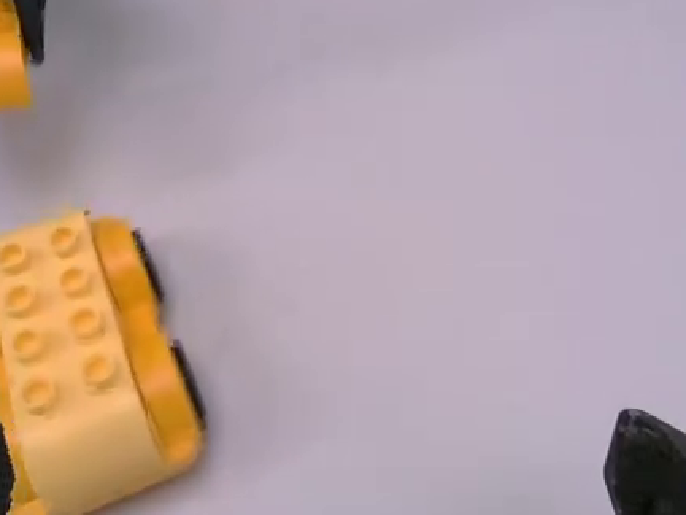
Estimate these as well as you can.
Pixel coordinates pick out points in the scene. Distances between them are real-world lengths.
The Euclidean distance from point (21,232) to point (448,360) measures 14.6 cm.
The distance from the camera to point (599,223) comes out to 25.2 cm.
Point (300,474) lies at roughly 19.3 cm from the camera.
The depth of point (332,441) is 19.9 cm.
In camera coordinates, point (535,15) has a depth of 33.1 cm.
